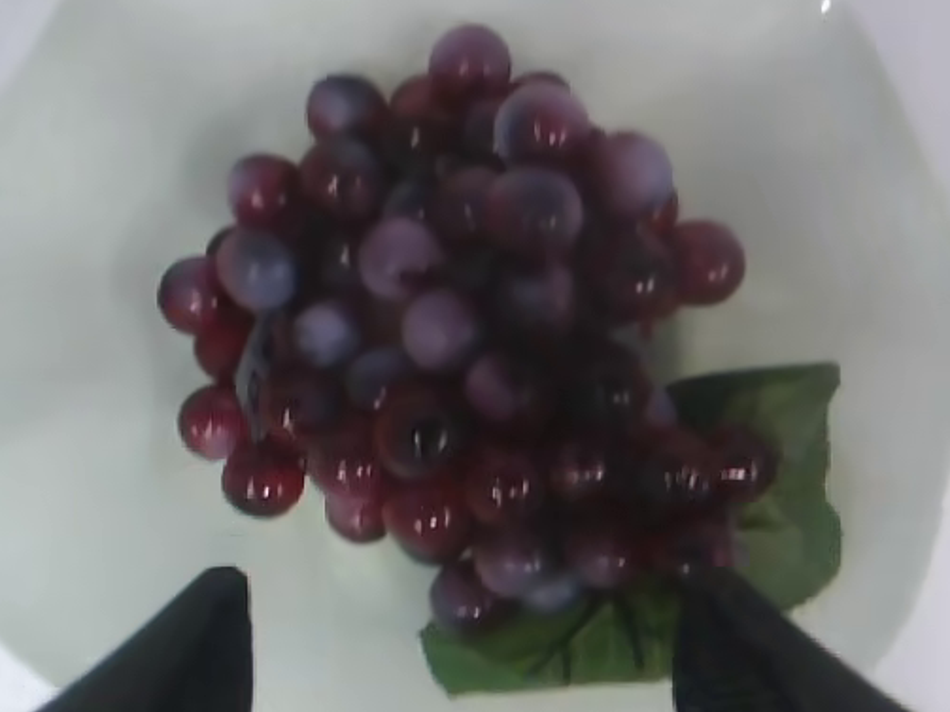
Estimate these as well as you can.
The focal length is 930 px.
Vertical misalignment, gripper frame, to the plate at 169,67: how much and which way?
6.5 cm up
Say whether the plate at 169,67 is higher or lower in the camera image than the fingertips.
higher
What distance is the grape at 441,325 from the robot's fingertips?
~7.6 cm
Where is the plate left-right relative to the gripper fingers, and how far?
6.2 cm left
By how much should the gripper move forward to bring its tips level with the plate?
~10.7 cm
